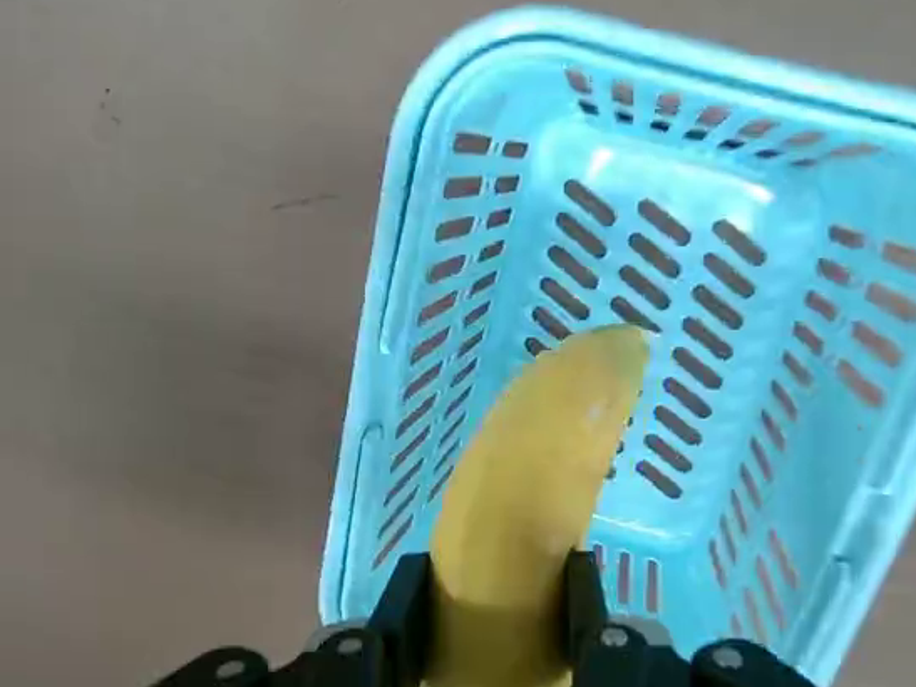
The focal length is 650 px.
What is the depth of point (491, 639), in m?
0.13
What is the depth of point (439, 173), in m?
0.22
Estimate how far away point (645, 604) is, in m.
0.34
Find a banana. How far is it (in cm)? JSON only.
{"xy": [523, 491], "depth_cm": 14.4}
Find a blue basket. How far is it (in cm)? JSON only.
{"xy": [816, 233], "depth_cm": 31.7}
